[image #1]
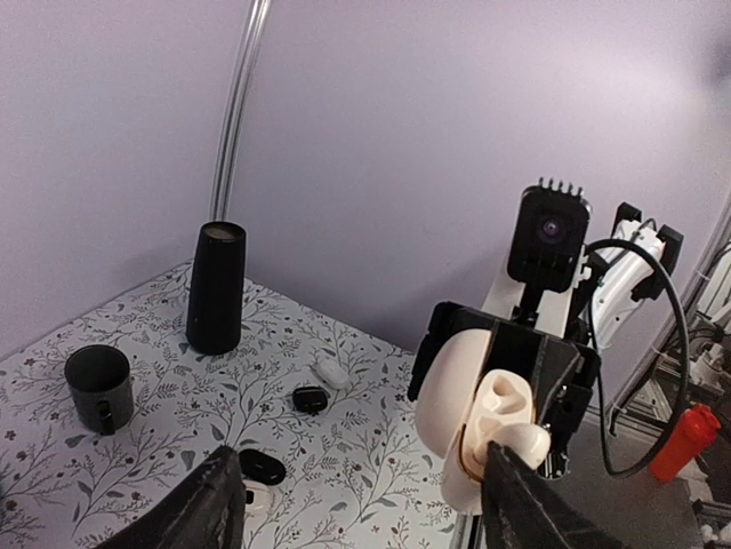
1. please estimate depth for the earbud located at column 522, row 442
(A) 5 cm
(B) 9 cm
(B)
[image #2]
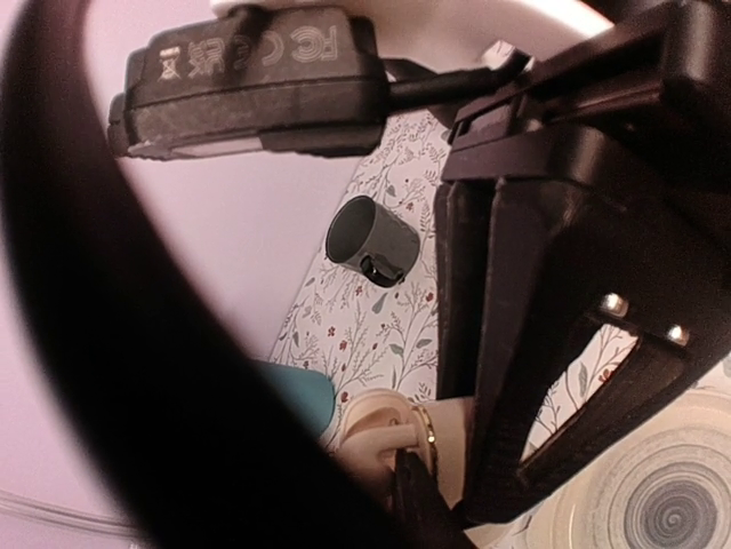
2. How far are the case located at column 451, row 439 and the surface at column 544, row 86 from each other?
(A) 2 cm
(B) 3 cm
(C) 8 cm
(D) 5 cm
(C)
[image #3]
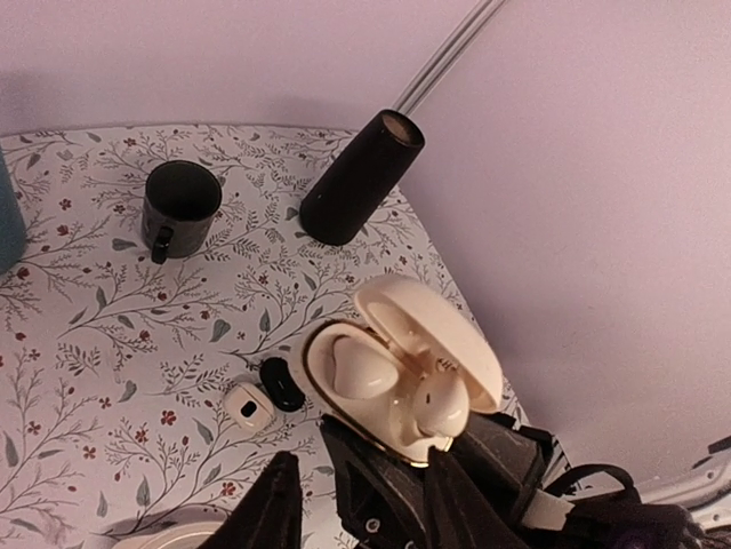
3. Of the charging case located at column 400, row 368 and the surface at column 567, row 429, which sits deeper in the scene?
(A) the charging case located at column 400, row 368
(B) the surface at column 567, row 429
(B)
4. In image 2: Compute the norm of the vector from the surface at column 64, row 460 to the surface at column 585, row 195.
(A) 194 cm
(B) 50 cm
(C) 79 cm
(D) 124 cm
(C)
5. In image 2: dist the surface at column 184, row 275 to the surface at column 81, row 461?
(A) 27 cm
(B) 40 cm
(B)
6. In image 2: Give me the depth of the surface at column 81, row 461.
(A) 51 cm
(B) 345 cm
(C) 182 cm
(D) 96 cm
(A)
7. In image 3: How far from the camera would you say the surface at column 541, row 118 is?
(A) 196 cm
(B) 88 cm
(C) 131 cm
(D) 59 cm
(D)
